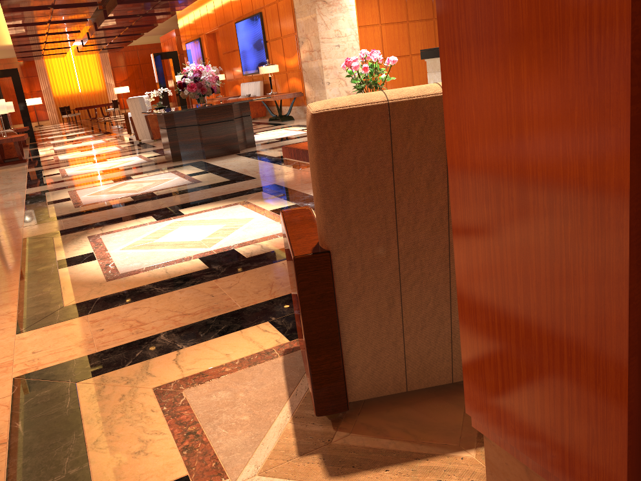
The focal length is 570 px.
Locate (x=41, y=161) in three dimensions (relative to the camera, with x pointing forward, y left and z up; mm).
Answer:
(11222, 5517, 1563)

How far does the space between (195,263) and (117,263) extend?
1.95ft

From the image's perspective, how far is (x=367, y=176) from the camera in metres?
1.48

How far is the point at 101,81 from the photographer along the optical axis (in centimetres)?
3237

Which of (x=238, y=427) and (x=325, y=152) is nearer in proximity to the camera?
(x=325, y=152)

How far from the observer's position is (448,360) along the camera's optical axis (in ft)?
5.75

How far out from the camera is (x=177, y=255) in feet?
12.2

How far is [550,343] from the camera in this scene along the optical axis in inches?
33.9

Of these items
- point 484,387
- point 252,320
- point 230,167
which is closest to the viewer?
point 484,387

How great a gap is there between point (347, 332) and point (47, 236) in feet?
12.7

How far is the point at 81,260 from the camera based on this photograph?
3.90 metres

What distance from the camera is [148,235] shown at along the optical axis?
14.2ft

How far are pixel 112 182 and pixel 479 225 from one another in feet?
22.7

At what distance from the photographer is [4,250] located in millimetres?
4453

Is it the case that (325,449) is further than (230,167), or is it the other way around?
(230,167)

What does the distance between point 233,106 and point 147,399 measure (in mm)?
6921

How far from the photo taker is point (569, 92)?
72 centimetres

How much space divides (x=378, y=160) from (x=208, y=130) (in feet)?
23.0

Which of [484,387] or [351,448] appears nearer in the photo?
[484,387]

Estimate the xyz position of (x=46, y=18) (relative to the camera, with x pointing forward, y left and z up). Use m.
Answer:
(15.09, 7.33, 5.95)

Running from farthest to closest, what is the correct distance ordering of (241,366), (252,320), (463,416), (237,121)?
1. (237,121)
2. (252,320)
3. (241,366)
4. (463,416)

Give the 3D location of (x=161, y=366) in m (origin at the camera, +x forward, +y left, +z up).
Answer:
(2.26, 0.62, -0.49)

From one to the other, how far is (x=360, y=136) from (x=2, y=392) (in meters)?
1.77
